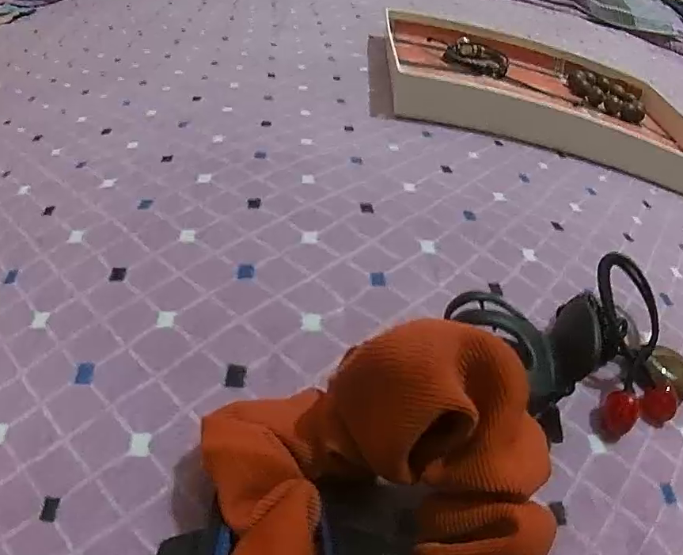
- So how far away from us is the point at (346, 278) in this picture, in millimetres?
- 200 millimetres
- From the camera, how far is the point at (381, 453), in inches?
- 3.8 inches
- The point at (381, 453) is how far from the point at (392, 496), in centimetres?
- 4.4 centimetres
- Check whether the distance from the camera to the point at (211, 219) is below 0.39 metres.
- yep
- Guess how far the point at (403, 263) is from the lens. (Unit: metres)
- 0.212 metres
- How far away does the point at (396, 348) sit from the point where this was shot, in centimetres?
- 9.5 centimetres
